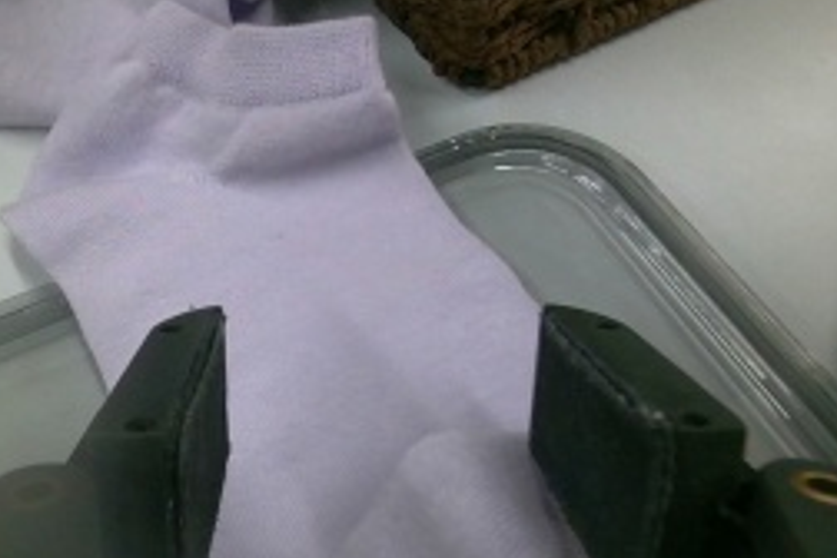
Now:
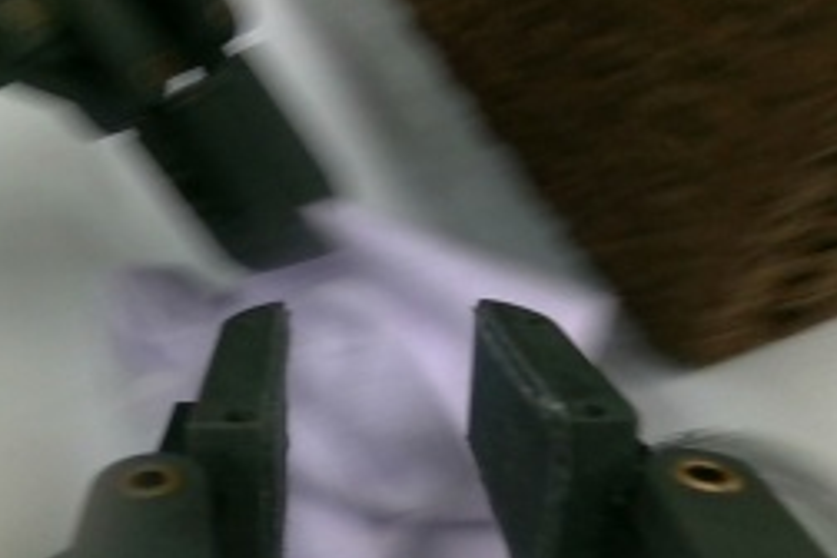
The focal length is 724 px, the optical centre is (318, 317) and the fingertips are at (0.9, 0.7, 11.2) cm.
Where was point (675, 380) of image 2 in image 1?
[475, 103]
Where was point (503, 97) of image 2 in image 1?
out of view
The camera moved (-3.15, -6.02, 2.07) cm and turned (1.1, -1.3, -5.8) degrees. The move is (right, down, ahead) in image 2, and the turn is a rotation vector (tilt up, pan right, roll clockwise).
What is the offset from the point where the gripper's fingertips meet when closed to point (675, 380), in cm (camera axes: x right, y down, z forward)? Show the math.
Match in image 1: (475, 103)
Lens distortion: small
Without the rotation = (475, 103) rotated by (-1.1, 1.3, 5.8) degrees = (512, 135)
Disparity in y = 135 - 380 = -245 px
Pixels from centre = 135 - 317 = -182 px
Depth = (focal length × move down - pixels from centre × move ahead) / disparity = (724 × (-6.02) - (-182) × 2.07) / (-245) = (-4358.48 - (-376.74)) / (-245) = -3981.74 / (-245) = 16.3 cm
Right of the camera = (x - centre x) × depth / focal length = (675 - 318) × 16.3 / 724 = 8.0 cm
Down from the camera = (y - centre y) × depth / focal length = (380 - 317) × 16.3 / 724 = 1.4 cm
Offset = (right, down, depth) - fingertips = (8.0, 1.4, 16.3) - (0.9, 0.7, 11.2) = (7.1, 0.7, 5.1) cm
Would closing now pinch that exact spot? no
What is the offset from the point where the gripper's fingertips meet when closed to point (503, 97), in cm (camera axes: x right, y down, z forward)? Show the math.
Match in image 1: out of view, so can't triangulate
Estimated depth ≈ 19.0 cm
Right of the camera = (x - centre x) × depth / focal length = (503 - 318) × 19.0 / 724 = 4.9 cm
Down from the camera = (y - centre y) × depth / focal length = (97 - 317) × 19.0 / 724 = -5.8 cm
Offset = (right, down, depth) - fingertips = (4.9, -5.8, 19.0) - (0.9, 0.7, 11.2) = (4.0, -6.5, 7.8) cm
Would closing now pinch that exact spot? no
